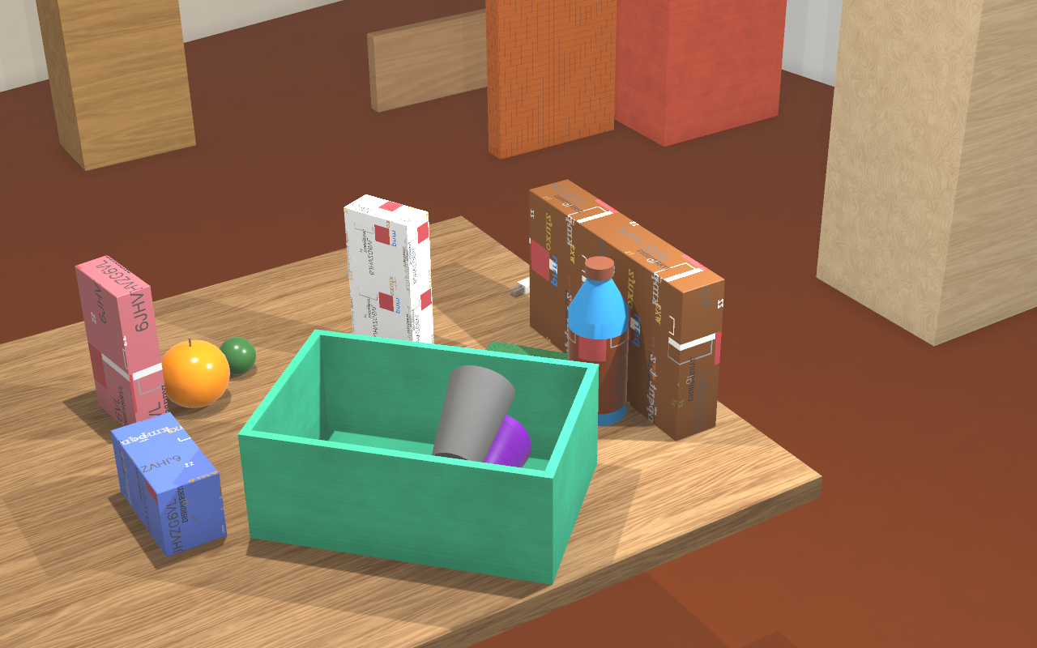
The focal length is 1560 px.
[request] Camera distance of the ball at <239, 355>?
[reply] 1.74 meters
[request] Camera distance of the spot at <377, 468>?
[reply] 1.42 meters
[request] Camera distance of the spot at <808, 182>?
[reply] 3.89 meters
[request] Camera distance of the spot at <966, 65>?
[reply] 2.90 meters
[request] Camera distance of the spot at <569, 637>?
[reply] 2.43 meters
